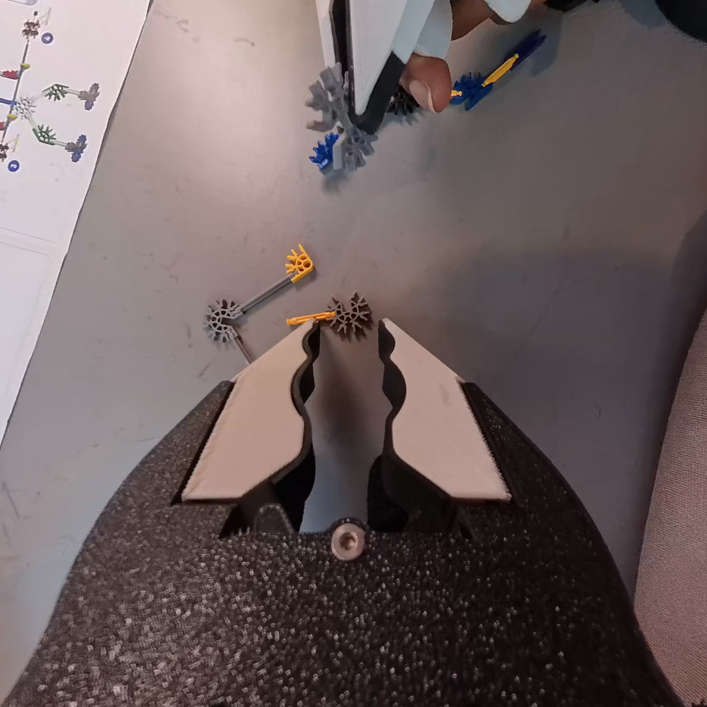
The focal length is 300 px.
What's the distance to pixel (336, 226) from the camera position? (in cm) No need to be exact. Roughly 16 centimeters.
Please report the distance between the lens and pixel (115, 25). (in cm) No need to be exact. Roughly 17 centimeters.
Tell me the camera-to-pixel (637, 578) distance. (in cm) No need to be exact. Roughly 13 centimeters.
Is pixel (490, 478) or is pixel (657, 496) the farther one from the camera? Pixel (657, 496).
